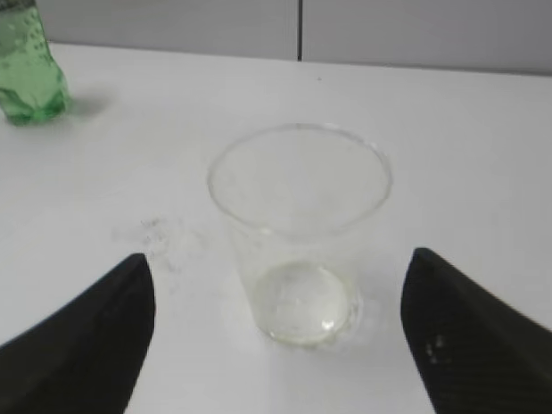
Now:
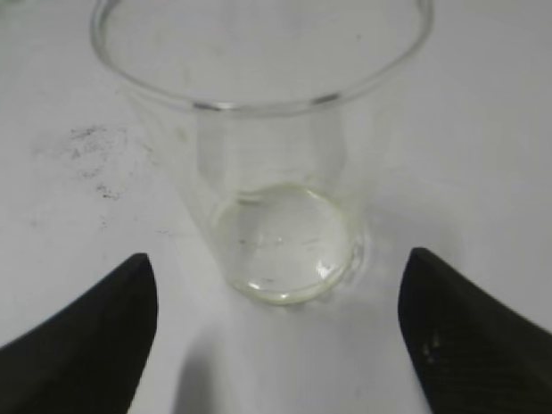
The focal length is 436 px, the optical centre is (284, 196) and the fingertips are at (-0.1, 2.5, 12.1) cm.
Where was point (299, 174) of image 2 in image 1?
[314, 257]
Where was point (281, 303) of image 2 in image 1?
[301, 344]
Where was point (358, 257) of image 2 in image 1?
[353, 313]
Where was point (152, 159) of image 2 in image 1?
[201, 242]
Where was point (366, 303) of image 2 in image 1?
[360, 345]
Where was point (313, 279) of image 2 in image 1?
[323, 329]
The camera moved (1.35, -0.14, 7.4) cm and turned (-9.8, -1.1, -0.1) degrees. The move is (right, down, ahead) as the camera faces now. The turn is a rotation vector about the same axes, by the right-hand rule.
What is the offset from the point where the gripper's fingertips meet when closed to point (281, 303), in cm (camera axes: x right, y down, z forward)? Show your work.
In image 1: (301, 344)
Lens distortion: small
Without the rotation = (301, 344) rotated by (9.8, 1.1, 0.1) degrees = (308, 265)
Parallax in y = 265 - 303 = -38 px
Pixels from centre = 265 - 196 = 69 px
Depth = (focal length × move down - pixels from centre × move ahead) / parallax = (436 × (-0.14) - 69 × 7.4) / (-38) = (-61.04 - 510.6) / (-38) = -571.64 / (-38) = 15.0 cm
Right of the camera = (x - centre x) × depth / focal length = (281 - 284) × 15.0 / 436 = -0.1 cm
Down from the camera = (y - centre y) × depth / focal length = (303 - 196) × 15.0 / 436 = 3.7 cm
From the fingertips = (right, down, depth) - fingertips = (-0.1, 3.7, 15.0) - (-0.1, 2.5, 12.1) = (0.0, 1.2, 2.9) cm
If I closed now, would that point be between the fingertips? no
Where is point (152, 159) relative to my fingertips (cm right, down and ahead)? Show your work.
In image 1: (201, 242)
Lens distortion: small
Without the rotation = (201, 242) rotated by (9.8, 1.1, 0.1) degrees = (210, 167)
Parallax in x = 210 - 152 = 58 px
Pixels from centre = 210 - 284 = -74 px
Depth = (focal length × move right - pixels from centre × move ahead) / parallax = (436 × 1.35 - (-74) × 7.4) / 58 = (588.6 - (-547.6)) / 58 = 1136.2 / 58 = 19.6 cm
Right of the camera = (x - centre x) × depth / focal length = (152 - 284) × 19.6 / 436 = -5.9 cm
Down from the camera = (y - centre y) × depth / focal length = (159 - 196) × 19.6 / 436 = -1.7 cm
From the fingertips = (right, down, depth) - fingertips = (-5.9, -1.7, 19.6) - (-0.1, 2.5, 12.1) = (-5.8, -4.2, 7.5) cm
If I closed now, would that point be between the fingertips? no
